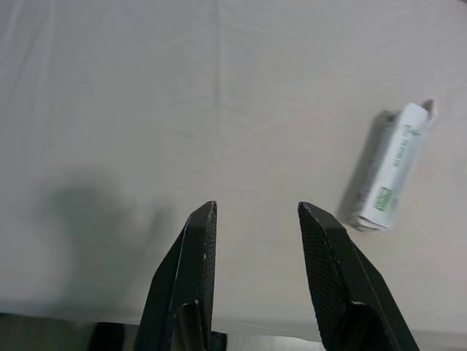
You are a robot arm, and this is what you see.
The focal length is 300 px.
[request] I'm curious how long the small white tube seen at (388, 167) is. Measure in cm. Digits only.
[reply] 14.8
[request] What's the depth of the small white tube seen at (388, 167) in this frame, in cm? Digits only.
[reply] 30.5
